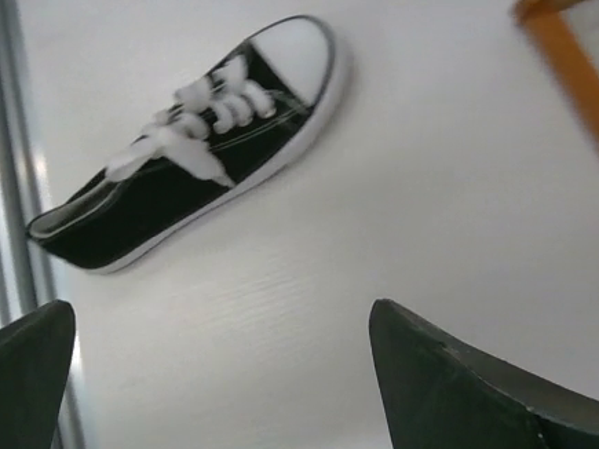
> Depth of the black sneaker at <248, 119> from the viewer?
14.5 in or so.
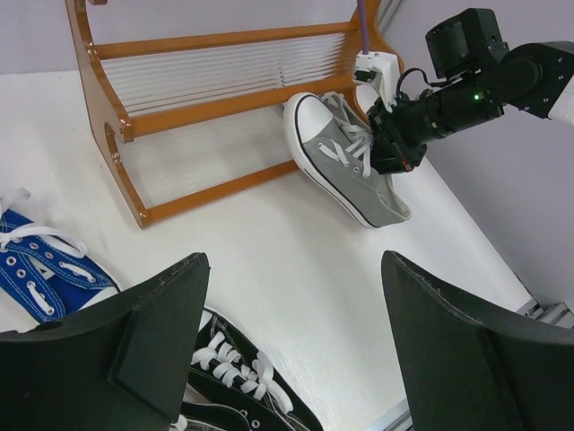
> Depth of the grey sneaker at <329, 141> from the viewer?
19.9 in or so.
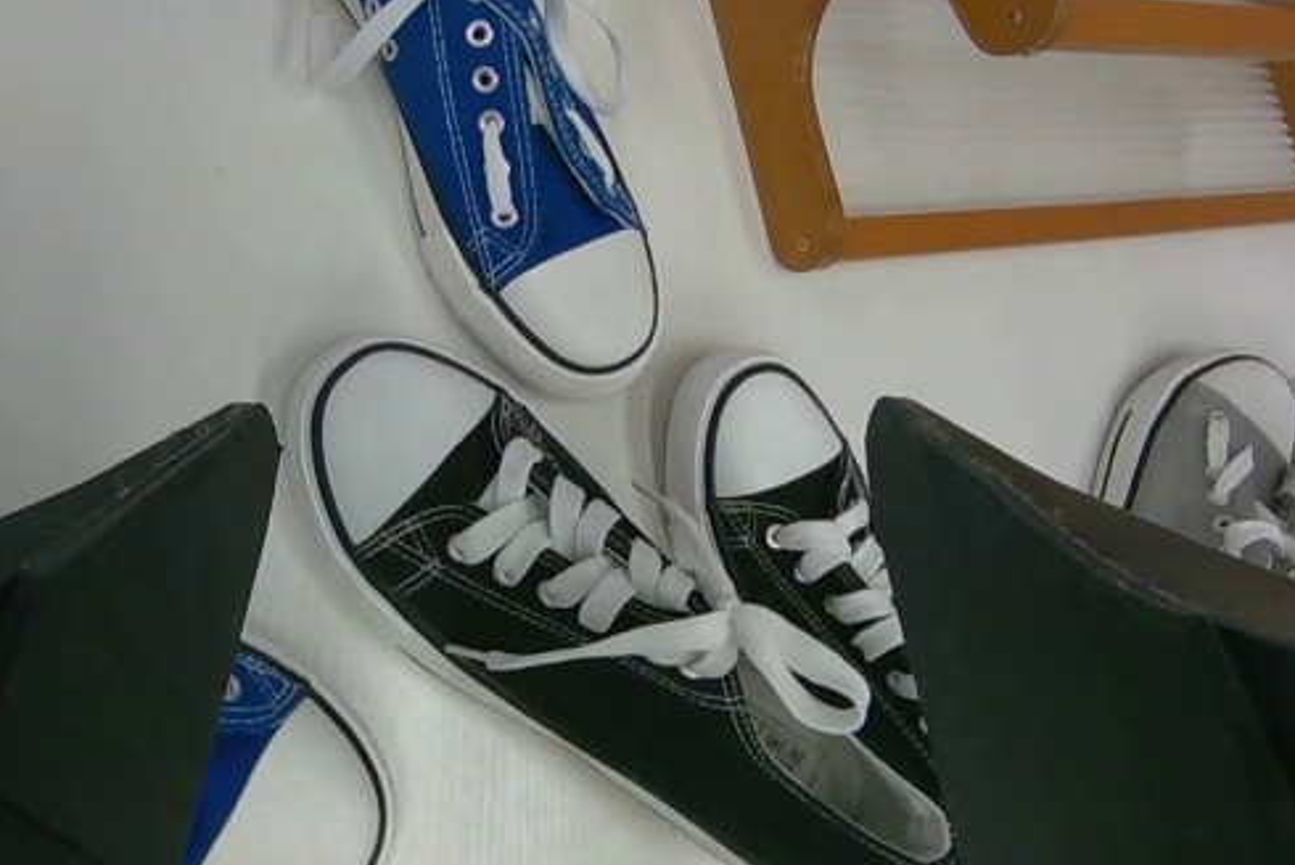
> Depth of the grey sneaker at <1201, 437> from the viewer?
20.2 in or so.
